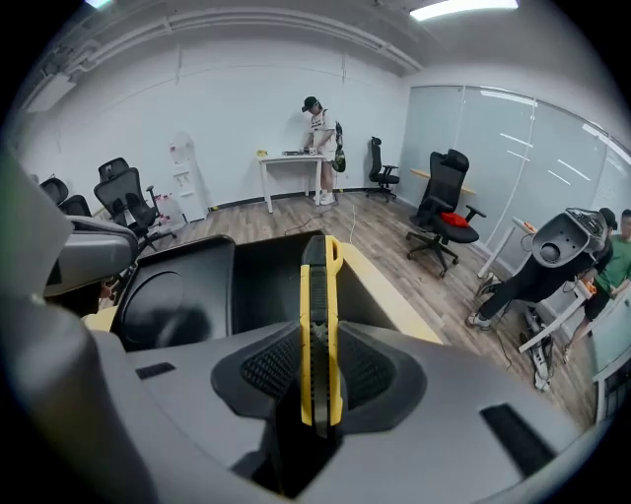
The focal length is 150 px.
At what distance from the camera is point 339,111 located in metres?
1.922

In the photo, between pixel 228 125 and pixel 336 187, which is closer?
pixel 228 125

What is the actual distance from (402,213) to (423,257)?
3.811 feet

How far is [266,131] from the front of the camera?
1.749m

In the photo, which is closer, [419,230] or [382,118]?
[419,230]

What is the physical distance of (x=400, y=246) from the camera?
1519mm

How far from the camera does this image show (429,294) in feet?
3.404

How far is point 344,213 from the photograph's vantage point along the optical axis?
82.96 inches

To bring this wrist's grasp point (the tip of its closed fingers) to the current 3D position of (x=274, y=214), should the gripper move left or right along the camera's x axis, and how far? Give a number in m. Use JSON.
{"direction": "left", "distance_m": 0.624}

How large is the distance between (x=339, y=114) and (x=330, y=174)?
1.136 meters

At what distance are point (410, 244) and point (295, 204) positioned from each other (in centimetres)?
174.7

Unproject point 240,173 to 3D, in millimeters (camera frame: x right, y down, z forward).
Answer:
(-1213, -1171, 1975)

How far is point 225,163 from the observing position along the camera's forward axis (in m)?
1.799

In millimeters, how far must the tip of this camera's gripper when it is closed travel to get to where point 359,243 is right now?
1488

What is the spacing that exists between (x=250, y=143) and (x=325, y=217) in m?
1.545

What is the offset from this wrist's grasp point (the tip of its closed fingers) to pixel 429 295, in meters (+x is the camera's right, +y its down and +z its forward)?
(0.893, 0.314, 0.924)

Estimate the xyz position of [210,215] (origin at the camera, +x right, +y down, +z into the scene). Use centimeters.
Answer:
(-171.3, -55.7, 201.1)

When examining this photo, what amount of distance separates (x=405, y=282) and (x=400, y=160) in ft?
9.146

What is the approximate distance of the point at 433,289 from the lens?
1.072 m

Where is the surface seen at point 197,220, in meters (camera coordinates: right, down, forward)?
(-1.863, -0.467, 1.891)

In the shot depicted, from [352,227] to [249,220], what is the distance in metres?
1.321

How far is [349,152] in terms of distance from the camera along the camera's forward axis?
245.3 centimetres

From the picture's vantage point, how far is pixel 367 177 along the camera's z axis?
9.556 feet

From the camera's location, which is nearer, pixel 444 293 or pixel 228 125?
pixel 444 293

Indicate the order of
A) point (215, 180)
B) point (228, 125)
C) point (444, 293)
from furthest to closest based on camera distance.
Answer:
point (215, 180), point (228, 125), point (444, 293)

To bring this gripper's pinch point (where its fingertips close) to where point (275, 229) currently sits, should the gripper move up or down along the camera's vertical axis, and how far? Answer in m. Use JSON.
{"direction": "up", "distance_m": 0.294}

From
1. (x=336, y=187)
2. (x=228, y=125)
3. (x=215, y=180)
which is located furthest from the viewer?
(x=336, y=187)
